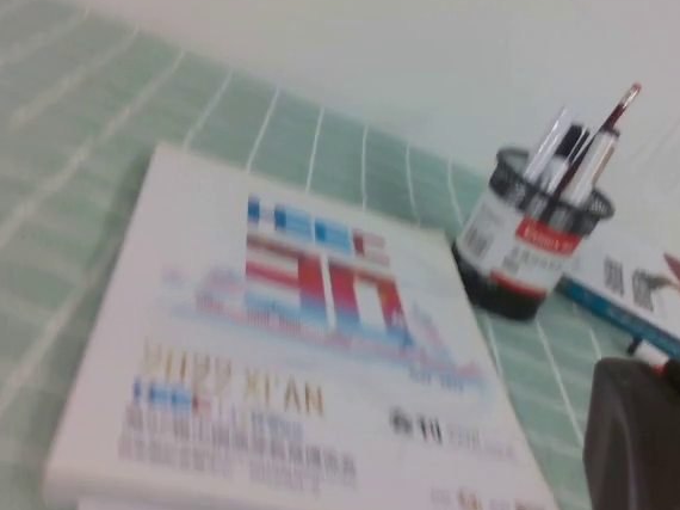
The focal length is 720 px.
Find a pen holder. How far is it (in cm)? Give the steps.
Position in the image: (518, 240)
Endpoints: (486, 309), (549, 194)
Span in pixels = √((549 - 486)² + (309 - 194)²) = 131 px
Physical span ≈ 9.9 cm
Distance from the camera = focal length · physical span / span in pixels = 720 · 9.9 / 131 = 54.4 cm
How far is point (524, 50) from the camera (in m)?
0.756
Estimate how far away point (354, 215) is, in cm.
54.1
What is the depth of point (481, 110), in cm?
78.8
